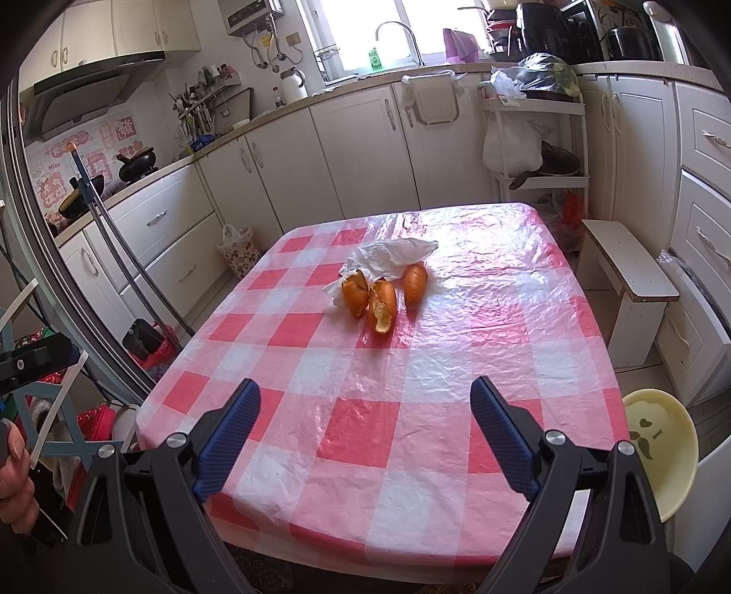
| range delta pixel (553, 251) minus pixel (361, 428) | 101 millimeters. |
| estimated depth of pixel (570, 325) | 213 millimeters. |
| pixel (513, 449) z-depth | 71 millimeters. |
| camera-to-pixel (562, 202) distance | 864 millimeters. |
